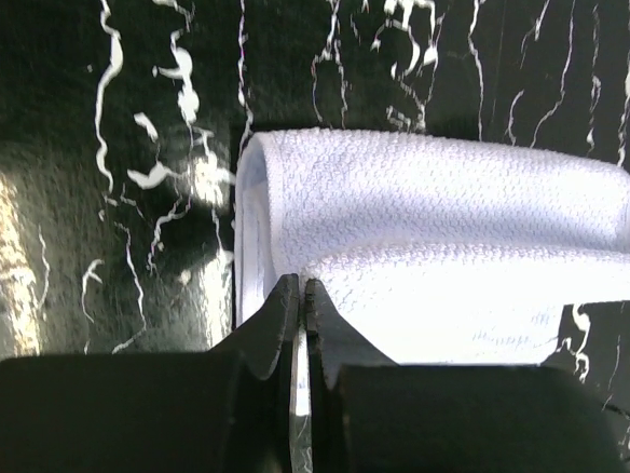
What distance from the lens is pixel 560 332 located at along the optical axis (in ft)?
1.07

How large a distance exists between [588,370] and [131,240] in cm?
37.4

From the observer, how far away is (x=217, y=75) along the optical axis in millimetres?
178

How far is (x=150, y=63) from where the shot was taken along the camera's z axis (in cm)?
16.6

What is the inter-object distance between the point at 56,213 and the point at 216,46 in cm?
9.4

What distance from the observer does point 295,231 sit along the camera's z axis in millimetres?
169

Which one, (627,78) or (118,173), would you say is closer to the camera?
(118,173)

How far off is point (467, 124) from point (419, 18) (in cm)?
6.4

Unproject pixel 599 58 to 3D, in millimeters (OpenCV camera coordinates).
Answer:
(184, -115, 273)

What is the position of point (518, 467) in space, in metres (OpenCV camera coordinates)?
(0.014, 0.016, 0.030)

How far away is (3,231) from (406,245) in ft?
0.52

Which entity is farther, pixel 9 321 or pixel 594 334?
pixel 594 334

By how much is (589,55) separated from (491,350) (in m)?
0.20

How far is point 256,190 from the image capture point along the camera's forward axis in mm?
179

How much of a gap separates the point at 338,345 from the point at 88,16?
6.02 inches

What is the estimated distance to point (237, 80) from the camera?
0.18 meters

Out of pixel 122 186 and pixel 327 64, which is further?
pixel 327 64

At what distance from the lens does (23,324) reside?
0.17m

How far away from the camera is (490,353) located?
28.4cm

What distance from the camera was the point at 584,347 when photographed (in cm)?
34.4

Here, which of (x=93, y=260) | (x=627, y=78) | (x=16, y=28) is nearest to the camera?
(x=16, y=28)

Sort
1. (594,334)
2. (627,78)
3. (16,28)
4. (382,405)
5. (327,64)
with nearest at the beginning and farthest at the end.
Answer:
(382,405)
(16,28)
(327,64)
(627,78)
(594,334)

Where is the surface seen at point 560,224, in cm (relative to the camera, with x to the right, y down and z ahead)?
(13.7, -0.7, 23.4)
